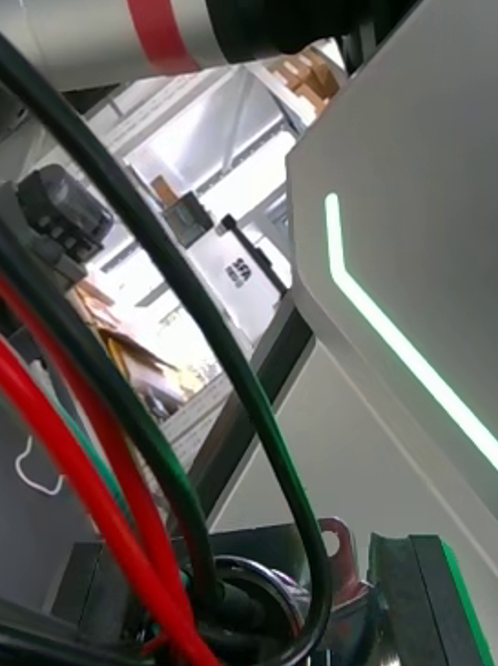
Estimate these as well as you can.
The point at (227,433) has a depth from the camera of twenty-one centimetres.
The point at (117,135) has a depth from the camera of three hundred twenty-two centimetres.
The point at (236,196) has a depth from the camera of three hundred seventy-six centimetres.
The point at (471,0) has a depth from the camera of sixteen centimetres.
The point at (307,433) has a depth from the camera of nineteen centimetres.
